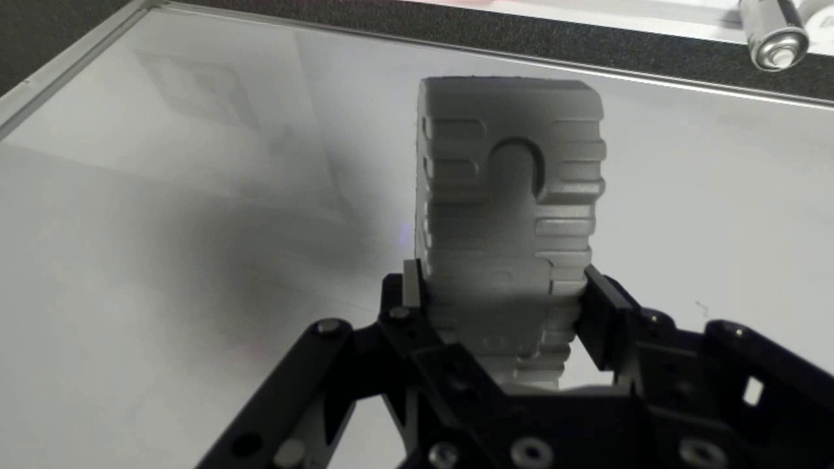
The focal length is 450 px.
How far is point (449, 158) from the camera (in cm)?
13.5
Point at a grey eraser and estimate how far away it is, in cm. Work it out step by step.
Location: (512, 225)
Edges: (505, 382), (513, 77)
Size in the image = sqrt((513 - 505)^2 + (382 - 77)^2) = 305 px
Actual size ≈ 10.6 cm
Distance = focal length * actual size / size in the image = 450 * 10.6 / 305 = 15.6 cm
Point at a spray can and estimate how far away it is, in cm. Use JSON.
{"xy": [774, 33], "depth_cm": 64.8}
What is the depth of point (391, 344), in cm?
11.3
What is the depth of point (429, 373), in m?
0.093
